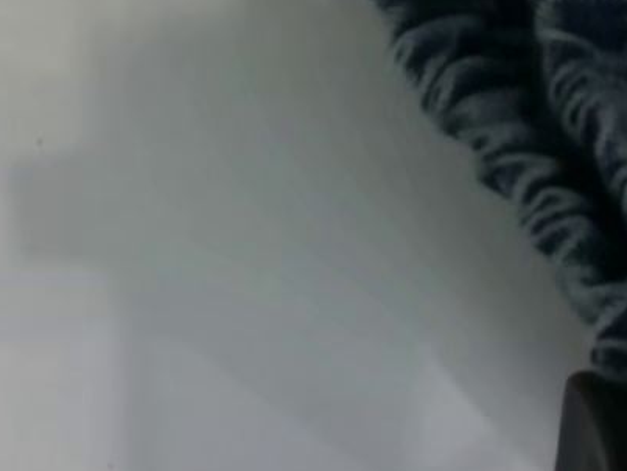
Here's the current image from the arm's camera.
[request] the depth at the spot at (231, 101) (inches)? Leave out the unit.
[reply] 7.3
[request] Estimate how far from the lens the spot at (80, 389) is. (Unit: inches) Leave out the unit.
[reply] 7.9
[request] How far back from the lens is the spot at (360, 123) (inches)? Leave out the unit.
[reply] 7.4
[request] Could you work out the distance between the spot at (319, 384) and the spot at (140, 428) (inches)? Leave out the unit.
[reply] 1.6
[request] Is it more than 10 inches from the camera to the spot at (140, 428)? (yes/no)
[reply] no
